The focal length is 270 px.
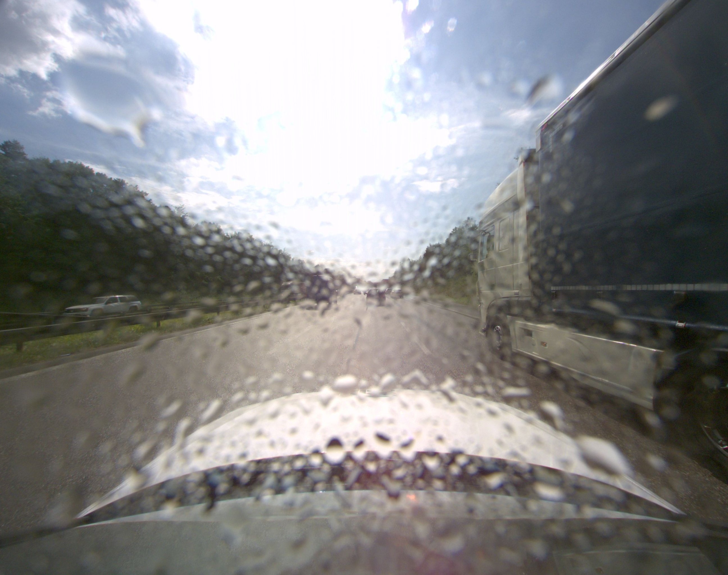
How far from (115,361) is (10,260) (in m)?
36.0

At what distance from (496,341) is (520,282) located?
1632 millimetres

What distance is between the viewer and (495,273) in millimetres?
5902

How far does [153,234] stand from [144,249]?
3.97 meters

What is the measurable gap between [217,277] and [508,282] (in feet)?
208

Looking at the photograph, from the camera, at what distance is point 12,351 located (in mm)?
6287

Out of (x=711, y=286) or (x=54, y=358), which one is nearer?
(x=711, y=286)

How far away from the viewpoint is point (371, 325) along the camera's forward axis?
35.9 feet

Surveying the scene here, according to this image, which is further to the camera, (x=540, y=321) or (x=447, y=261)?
(x=447, y=261)

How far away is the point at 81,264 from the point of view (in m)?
32.2

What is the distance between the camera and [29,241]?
93.5ft

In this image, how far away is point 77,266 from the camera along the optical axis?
31.8 meters

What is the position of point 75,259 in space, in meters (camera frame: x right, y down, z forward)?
(-34.86, -3.12, 32.29)

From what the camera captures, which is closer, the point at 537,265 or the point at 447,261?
the point at 537,265

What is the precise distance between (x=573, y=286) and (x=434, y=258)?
6532 cm

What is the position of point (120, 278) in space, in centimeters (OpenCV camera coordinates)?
(-3526, -96, 3862)

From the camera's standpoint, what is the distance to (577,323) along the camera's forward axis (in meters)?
3.98

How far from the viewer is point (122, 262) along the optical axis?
37.1m

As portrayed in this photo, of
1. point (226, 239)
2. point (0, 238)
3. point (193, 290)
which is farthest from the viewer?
point (226, 239)

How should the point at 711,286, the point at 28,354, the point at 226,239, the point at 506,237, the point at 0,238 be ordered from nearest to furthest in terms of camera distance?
the point at 711,286
the point at 506,237
the point at 28,354
the point at 0,238
the point at 226,239

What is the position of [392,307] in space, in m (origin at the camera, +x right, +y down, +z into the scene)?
(1.76, 1.63, 20.53)

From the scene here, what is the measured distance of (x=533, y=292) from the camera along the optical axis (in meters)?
4.48

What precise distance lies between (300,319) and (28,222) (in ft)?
113
